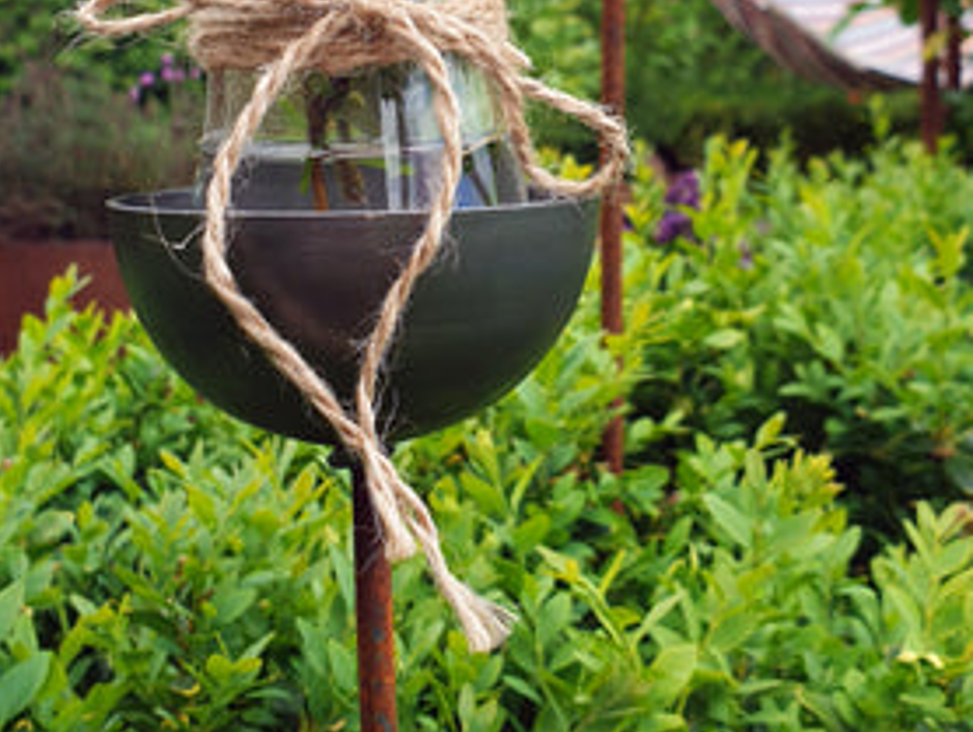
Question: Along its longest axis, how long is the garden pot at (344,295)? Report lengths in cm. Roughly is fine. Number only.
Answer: 11

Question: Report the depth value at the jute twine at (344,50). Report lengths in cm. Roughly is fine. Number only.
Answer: 56

